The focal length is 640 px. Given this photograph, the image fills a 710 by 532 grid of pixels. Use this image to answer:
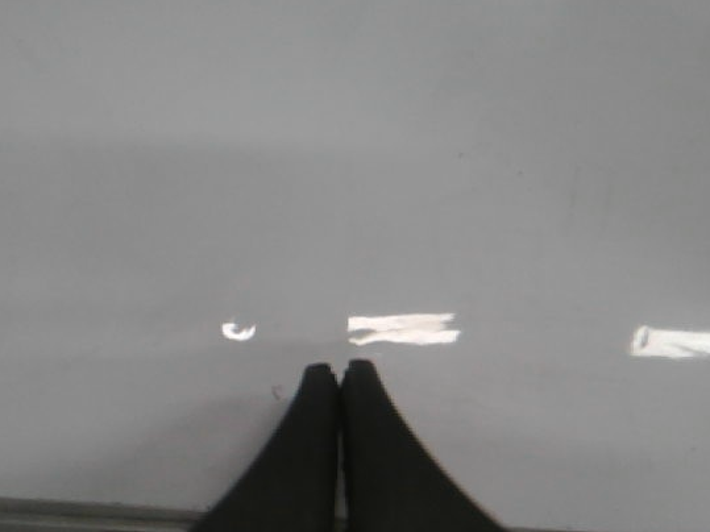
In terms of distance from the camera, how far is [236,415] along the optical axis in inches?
5.71

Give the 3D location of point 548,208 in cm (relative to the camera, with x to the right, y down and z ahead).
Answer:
(4.5, -1.3, 14.9)

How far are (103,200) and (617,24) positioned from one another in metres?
0.124

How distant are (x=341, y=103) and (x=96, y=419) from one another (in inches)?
3.50

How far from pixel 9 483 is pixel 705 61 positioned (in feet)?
0.600

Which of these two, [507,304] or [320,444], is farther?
[507,304]

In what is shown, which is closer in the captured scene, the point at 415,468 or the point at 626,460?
the point at 415,468

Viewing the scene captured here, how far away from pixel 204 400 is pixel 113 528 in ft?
0.104

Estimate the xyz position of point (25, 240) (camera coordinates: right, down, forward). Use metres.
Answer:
(-0.073, -0.006, 0.141)

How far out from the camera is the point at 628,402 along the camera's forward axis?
15.1cm

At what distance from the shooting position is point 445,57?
5.80 inches

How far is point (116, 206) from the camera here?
0.468 feet

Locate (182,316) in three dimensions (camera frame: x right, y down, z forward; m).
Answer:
(-0.039, 0.011, 0.144)

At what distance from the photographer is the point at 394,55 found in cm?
14.6

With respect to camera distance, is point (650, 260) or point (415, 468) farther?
point (650, 260)

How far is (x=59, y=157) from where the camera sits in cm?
14.2

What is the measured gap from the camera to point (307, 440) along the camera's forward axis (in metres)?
0.087

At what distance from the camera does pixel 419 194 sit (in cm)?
14.7

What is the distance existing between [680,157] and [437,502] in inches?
4.52

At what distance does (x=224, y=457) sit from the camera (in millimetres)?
145
